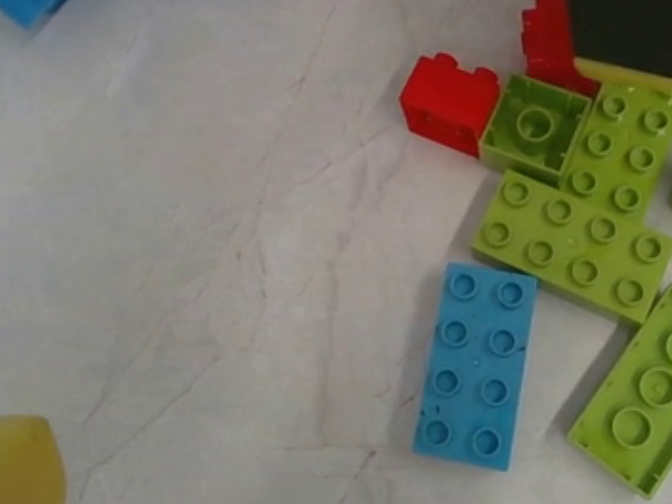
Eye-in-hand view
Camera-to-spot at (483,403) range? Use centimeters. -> around 24.6 centimetres
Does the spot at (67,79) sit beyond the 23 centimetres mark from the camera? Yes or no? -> yes
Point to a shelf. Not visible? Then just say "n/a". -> n/a
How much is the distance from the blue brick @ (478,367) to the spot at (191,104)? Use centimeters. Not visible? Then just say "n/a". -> around 16.1 centimetres
